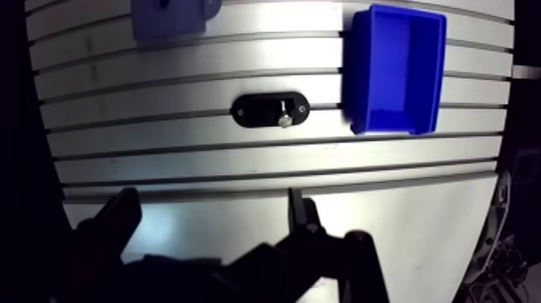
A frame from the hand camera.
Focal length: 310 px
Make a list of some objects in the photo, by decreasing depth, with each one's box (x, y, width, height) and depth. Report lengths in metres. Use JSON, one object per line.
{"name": "black oval fixture", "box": [230, 92, 80, 36], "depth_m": 0.392}
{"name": "blue plastic bin", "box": [343, 5, 103, 130], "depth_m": 0.389}
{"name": "metal screw", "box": [278, 101, 15, 27], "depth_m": 0.372}

